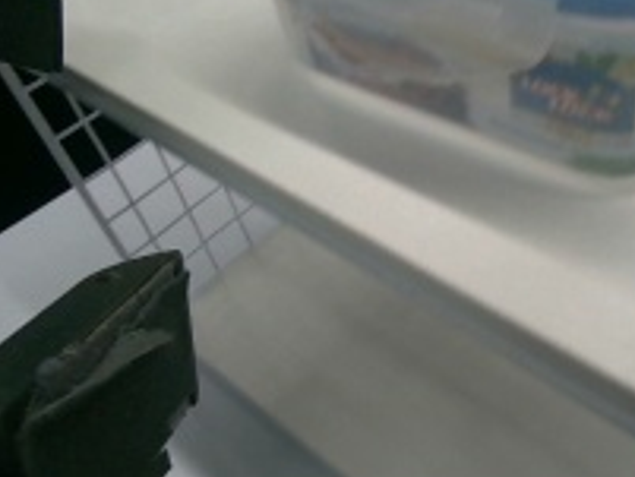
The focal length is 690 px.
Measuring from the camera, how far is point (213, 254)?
0.447m

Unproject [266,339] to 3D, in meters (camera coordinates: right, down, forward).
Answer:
(-0.025, 0.055, 0.380)

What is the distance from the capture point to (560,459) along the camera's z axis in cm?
29.1

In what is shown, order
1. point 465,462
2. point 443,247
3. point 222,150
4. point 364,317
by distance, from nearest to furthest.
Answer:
point 443,247
point 222,150
point 465,462
point 364,317

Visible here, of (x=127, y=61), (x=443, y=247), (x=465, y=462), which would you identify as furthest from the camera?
(x=465, y=462)

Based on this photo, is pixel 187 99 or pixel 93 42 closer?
pixel 187 99

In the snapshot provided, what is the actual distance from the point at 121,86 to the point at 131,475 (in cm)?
15.2

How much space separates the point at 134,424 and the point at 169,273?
19 millimetres

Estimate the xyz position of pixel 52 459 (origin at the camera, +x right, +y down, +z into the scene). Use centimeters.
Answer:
(-2.3, 2.0, 6.7)

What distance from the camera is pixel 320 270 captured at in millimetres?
407

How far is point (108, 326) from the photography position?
0.078m

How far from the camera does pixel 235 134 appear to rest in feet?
0.597

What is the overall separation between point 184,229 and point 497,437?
261mm

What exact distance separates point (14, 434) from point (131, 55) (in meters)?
0.178

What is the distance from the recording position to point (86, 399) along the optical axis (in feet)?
0.235

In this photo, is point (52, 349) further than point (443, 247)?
No

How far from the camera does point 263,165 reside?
17.0 cm

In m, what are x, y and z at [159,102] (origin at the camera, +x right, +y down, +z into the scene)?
(-0.042, -0.037, 0.200)

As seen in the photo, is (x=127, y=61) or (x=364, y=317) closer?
(x=127, y=61)

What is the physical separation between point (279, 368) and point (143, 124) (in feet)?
0.621

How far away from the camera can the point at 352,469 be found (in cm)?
31.7

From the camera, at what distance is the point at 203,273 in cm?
44.2
